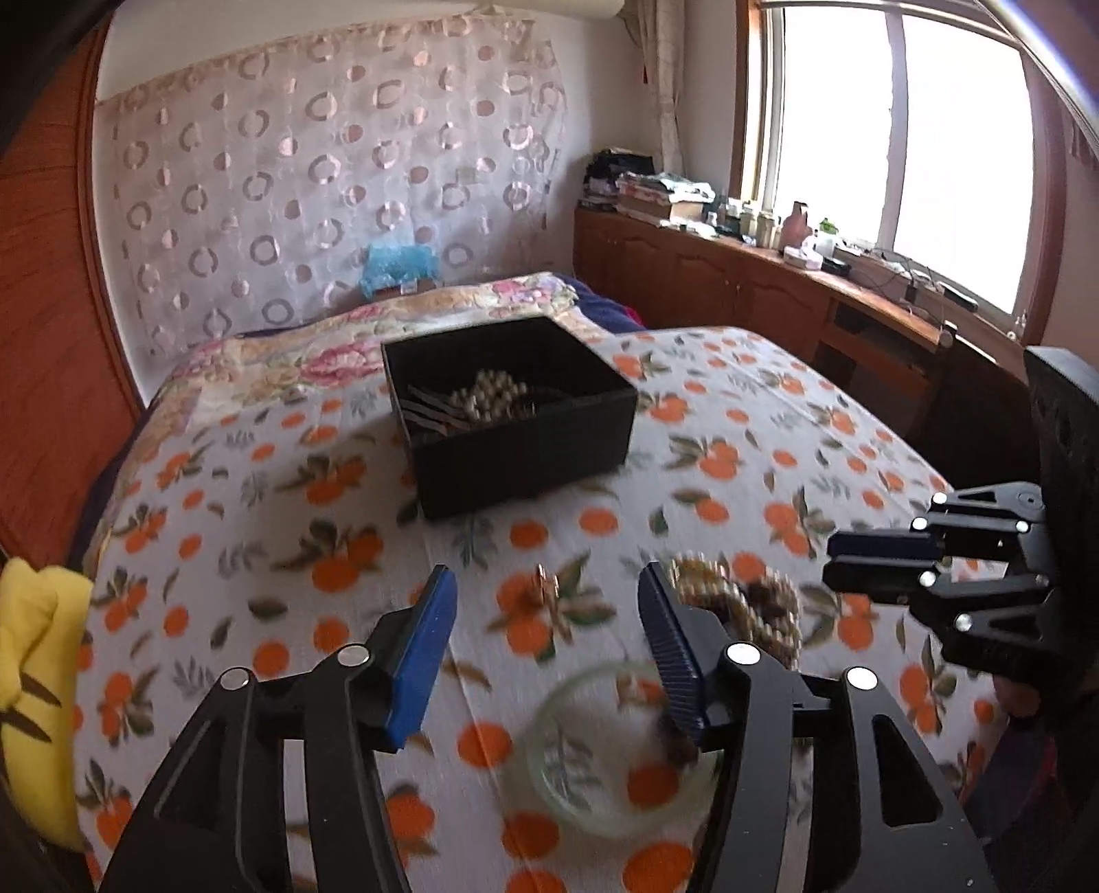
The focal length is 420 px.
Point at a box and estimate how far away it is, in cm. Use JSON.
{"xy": [578, 438], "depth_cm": 23.0}
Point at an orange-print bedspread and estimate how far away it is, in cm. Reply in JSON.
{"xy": [268, 528], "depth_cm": 21.3}
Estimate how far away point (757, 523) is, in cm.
23.1
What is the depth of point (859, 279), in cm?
115.7
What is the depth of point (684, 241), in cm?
148.3
